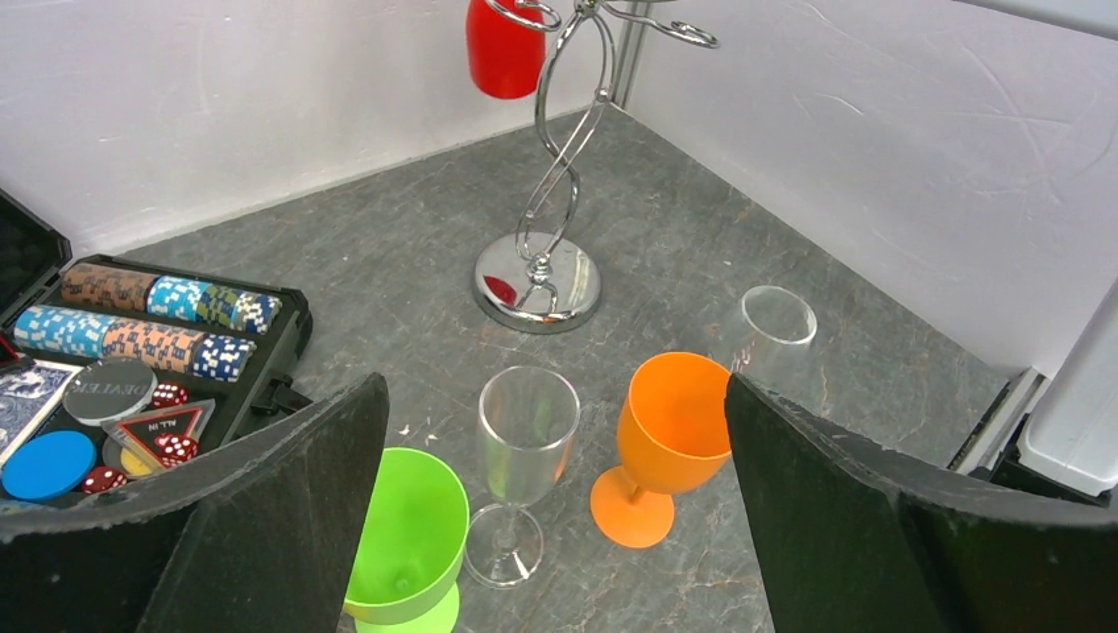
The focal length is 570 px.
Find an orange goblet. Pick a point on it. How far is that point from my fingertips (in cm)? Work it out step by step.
Where the fingertips would meet: at (560, 389), depth ≈ 14.9 cm
Orange goblet: at (680, 414), depth ≈ 42.6 cm
Forward = object depth - fingertip depth = 42.6 - 14.9 = 27.7 cm
Right of the fingertips ≈ 8.6 cm
Down from the fingertips ≈ 5.4 cm
Straight-line distance = √(forward² + right² + down²) = √(27.7² + 8.6² + 5.4²) = 29.5 cm
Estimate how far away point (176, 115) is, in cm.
57.8
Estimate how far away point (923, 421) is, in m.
0.612
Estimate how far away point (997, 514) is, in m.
0.061
